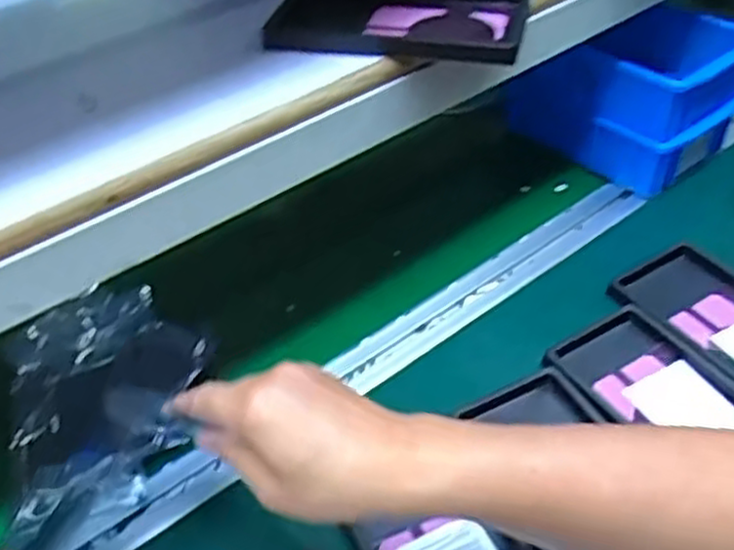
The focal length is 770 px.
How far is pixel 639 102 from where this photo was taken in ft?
2.22

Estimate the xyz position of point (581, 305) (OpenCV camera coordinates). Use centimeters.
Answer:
(17.8, 2.5, 64.2)

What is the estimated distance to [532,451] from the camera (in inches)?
15.16

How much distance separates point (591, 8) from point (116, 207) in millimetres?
382

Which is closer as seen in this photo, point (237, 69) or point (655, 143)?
point (237, 69)

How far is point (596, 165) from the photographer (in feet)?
2.42

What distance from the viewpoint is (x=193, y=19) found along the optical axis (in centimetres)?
51.7

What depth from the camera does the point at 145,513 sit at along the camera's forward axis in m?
0.51

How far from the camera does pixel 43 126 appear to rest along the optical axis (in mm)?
433

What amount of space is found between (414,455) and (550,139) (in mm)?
468

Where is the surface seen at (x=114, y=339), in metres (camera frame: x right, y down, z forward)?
(-0.196, 0.050, 0.593)

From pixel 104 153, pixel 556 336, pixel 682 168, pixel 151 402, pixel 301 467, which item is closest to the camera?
pixel 301 467

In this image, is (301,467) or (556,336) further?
(556,336)

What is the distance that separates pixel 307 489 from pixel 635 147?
1.565 ft

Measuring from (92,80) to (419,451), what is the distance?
0.28 metres

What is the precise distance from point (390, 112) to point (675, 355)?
0.28m

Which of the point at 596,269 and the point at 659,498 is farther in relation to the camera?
the point at 596,269

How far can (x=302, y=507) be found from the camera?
1.219 feet

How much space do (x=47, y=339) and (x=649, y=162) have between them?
0.53m

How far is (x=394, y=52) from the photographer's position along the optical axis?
463mm

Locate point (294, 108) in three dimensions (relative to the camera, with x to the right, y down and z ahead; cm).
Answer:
(-4.2, -9.6, 44.2)

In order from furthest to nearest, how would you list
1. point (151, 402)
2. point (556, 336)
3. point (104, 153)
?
point (556, 336), point (151, 402), point (104, 153)

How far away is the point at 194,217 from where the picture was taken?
44.1cm
